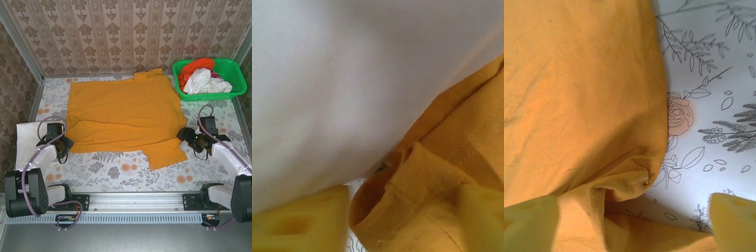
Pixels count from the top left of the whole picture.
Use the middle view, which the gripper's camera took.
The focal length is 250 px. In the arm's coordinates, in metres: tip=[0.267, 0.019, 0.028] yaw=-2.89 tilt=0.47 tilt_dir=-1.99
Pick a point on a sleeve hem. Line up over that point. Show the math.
Sleeve hem: pixel (430, 194)
Going straight down, the gripper lands at: (404, 193)
Gap right in the image ≈ 0.012 m
Gap up in the image ≈ -0.002 m
Image right, in the arm's axes = (cos(yaw), sin(yaw)) = (cos(-2.89), sin(-2.89)) = (-0.969, -0.249)
Image up, in the arm's axes = (-sin(yaw), cos(yaw)) = (0.249, -0.969)
Move = gap right * image right + gap up * image up = 0.012 * (-0.969, -0.249) + (-0.002) * (0.249, -0.969) = (-0.012, -0.001) m
Target = tip + move = (0.267, 0.019) + (-0.012, -0.001) = (0.255, 0.018) m
Distance to move = sqrt((-0.012)^2 + (-0.001)^2) = 0.012 m
Lined up to begin with (within 0.02 m)? 0.012 < 0.02, so yes
